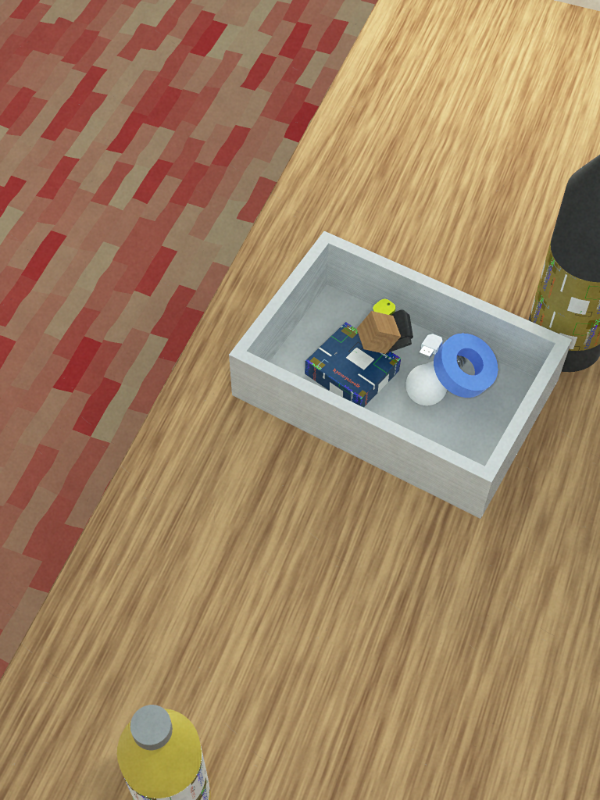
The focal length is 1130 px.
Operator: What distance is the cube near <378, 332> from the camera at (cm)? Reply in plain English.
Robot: Seen from the camera, the cube near <378, 332> lies at a depth of 119 centimeters.
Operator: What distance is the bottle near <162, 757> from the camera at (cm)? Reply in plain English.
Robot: Seen from the camera, the bottle near <162, 757> lies at a depth of 85 centimeters.
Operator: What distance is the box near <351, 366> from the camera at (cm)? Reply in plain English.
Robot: Seen from the camera, the box near <351, 366> lies at a depth of 122 centimeters.
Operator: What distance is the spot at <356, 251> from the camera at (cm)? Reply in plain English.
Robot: Seen from the camera, the spot at <356, 251> lies at a depth of 126 centimeters.
